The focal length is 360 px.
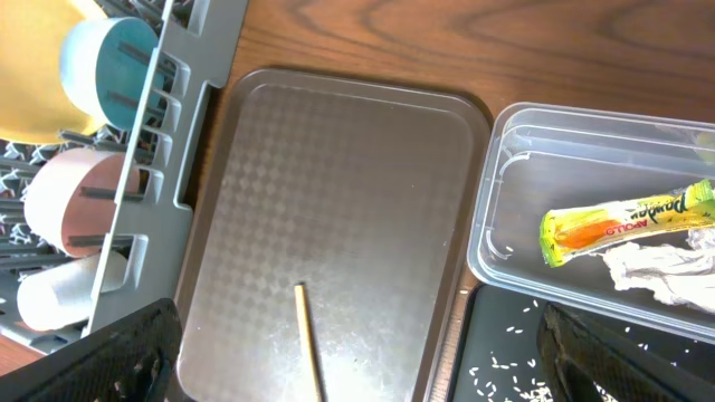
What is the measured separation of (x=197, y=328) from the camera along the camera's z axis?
0.426 metres

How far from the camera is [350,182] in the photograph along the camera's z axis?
1.292 ft

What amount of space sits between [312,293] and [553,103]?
0.311m

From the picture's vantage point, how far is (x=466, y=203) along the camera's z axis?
359 millimetres

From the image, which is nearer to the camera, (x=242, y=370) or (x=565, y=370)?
(x=565, y=370)

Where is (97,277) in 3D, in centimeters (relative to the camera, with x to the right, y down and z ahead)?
(-24.3, 7.4, 34.1)

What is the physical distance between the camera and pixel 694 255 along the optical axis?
0.924 feet

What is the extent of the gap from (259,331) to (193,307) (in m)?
0.091

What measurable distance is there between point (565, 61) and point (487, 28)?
0.274 feet

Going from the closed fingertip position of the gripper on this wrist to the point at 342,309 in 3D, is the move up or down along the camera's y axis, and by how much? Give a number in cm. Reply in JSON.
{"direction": "down", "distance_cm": 8.2}

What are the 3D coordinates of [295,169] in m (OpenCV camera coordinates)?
(-0.067, -0.034, 0.413)

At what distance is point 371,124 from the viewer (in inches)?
15.49

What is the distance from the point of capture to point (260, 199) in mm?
420

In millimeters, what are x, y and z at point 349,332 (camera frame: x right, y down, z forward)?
(-5, 139, 378)

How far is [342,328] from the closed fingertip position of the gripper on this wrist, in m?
0.303

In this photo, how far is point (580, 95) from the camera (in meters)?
0.343

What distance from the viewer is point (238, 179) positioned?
43.1 centimetres

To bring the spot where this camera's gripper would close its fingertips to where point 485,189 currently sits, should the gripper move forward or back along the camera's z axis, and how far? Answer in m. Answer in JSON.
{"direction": "forward", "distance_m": 0.168}

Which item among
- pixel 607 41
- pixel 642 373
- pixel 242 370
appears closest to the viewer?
pixel 642 373

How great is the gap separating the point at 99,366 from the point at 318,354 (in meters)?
0.346

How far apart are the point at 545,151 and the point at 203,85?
0.374m

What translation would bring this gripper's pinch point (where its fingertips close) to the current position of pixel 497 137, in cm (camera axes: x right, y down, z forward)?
(10.2, -7.9, 16.3)

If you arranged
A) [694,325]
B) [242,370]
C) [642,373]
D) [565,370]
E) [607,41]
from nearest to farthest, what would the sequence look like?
[642,373] → [565,370] → [694,325] → [607,41] → [242,370]

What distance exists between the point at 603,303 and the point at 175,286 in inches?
17.70

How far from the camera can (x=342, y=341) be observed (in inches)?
14.93

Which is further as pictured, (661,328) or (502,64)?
(502,64)
